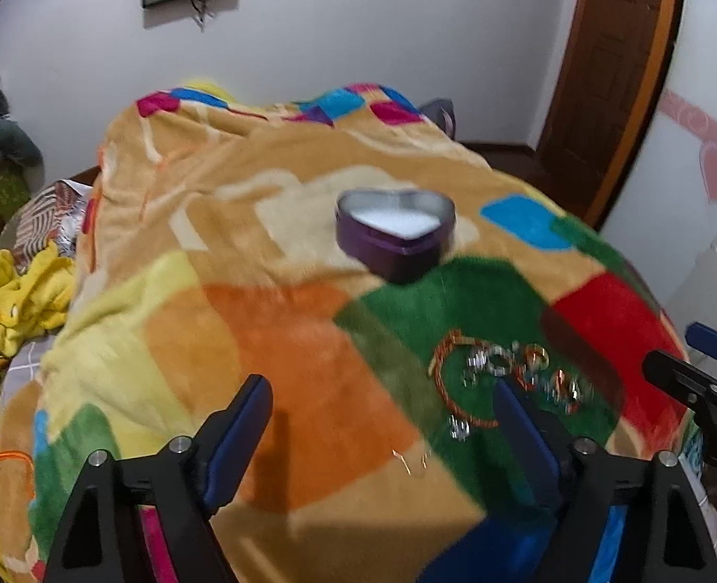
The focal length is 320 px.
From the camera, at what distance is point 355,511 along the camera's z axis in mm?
112

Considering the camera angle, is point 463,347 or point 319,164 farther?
point 319,164

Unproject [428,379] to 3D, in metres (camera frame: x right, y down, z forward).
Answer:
(0.039, 0.050, 0.176)

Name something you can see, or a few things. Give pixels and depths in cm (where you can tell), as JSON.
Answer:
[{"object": "heart-shaped tin", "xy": [396, 233]}, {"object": "beaded bracelet", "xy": [446, 375]}, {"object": "blanket", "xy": [277, 332], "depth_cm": 16.6}]

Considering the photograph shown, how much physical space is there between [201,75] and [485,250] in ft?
4.719

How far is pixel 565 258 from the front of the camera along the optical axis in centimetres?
25.3

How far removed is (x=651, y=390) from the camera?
0.160m

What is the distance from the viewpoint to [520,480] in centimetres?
12.6

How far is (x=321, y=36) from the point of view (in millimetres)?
1097

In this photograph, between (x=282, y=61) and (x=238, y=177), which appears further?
(x=282, y=61)

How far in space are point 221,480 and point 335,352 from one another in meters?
0.104

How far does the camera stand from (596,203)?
97.3 centimetres

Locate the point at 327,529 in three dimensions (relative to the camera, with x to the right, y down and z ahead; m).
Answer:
(-0.015, 0.097, 0.105)

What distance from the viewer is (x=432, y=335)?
0.200 meters

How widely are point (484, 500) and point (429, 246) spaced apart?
0.549 ft

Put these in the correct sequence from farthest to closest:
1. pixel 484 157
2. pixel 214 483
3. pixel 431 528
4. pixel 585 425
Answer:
pixel 484 157 > pixel 585 425 > pixel 431 528 > pixel 214 483

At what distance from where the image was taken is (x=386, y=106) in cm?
70.0

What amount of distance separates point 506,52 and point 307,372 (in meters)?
2.055
